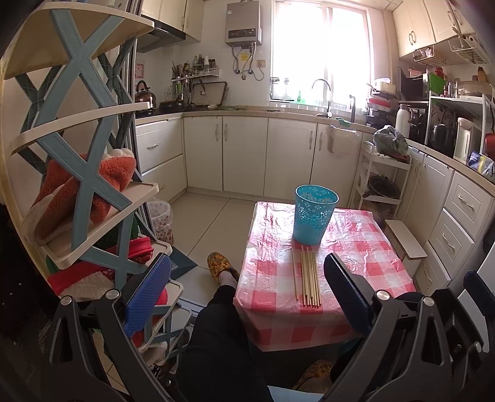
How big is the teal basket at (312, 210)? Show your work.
Physical size ≈ 19.3 cm
Edge pixels: (314, 245), (317, 185)
Apparent size = √((317 − 314)² + (245 − 185)²) = 60 px
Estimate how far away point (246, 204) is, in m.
1.675
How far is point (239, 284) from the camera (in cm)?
42.6
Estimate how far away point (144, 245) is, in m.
0.332
